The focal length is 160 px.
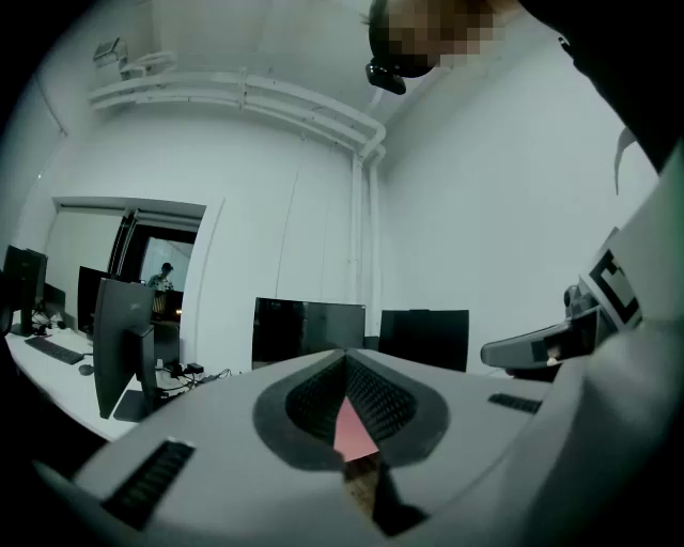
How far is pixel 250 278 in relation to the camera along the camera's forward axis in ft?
2.997

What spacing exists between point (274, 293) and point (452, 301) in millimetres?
1122

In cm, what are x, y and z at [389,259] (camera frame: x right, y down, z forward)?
(41.9, -12.9, 140.3)

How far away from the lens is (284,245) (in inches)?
41.30

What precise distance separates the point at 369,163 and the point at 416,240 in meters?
1.061

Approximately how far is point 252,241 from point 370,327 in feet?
3.347

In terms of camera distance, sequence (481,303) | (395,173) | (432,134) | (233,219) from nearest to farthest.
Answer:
(481,303) < (233,219) < (432,134) < (395,173)

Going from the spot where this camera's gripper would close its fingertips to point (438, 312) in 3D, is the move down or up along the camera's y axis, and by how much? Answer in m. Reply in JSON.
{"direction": "down", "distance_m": 0.149}

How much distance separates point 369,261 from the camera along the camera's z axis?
4.344ft

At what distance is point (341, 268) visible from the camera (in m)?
1.211

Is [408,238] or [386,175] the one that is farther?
[386,175]

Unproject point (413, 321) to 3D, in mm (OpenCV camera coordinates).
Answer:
(399, 271, 852)

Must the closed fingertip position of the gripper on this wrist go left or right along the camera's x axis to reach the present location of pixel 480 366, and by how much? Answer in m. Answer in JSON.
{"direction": "right", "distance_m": 0.739}

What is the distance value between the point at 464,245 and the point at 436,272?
0.261 metres

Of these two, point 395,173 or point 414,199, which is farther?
point 395,173

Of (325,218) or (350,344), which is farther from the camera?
(325,218)

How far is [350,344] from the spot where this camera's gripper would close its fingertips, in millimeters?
844

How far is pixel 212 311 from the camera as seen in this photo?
77.4 cm

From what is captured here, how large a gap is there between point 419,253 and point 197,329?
1576 mm

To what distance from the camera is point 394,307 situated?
1303 millimetres

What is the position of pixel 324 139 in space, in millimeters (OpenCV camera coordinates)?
(-191, -1399, 1383)

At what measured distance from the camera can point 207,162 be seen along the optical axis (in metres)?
0.858

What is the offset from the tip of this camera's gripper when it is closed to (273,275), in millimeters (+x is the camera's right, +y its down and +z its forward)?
(-454, -43, 871)

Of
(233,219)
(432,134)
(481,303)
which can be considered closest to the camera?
(481,303)

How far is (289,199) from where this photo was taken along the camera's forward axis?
111.7 cm

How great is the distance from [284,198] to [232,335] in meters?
1.004

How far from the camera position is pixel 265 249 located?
0.985 meters
